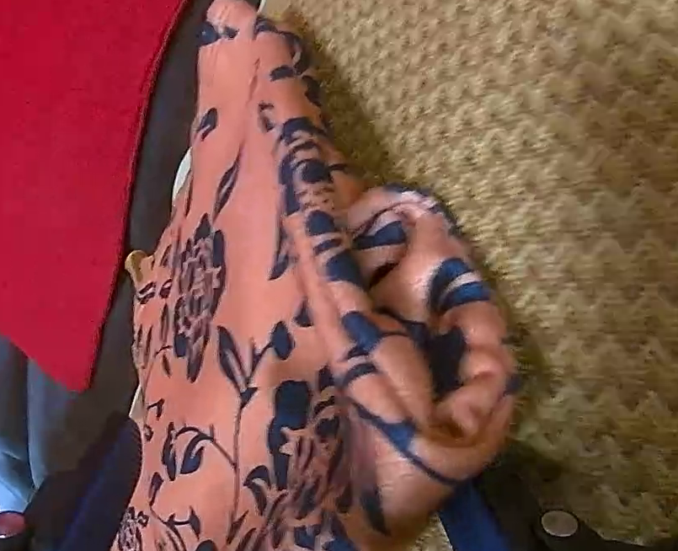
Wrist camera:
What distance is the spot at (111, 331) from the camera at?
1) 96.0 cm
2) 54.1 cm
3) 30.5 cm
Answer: 2)
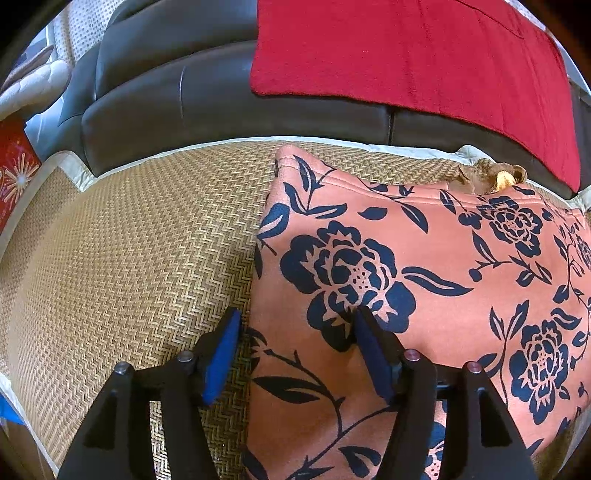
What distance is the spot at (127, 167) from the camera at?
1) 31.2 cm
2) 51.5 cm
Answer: 1)
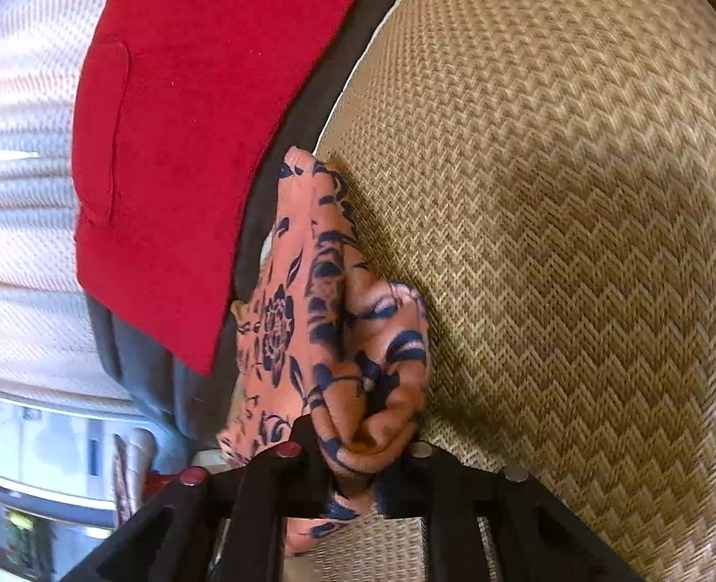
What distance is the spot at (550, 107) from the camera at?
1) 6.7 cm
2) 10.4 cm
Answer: 2)
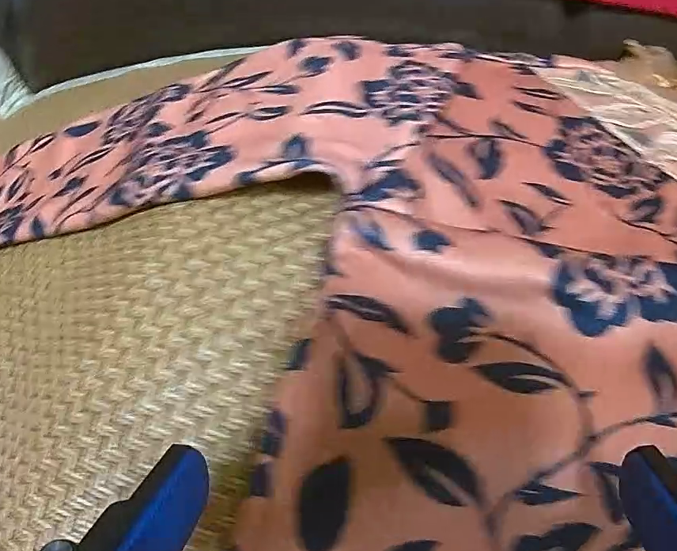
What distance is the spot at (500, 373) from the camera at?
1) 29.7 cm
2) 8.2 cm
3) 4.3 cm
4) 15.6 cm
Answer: 4)
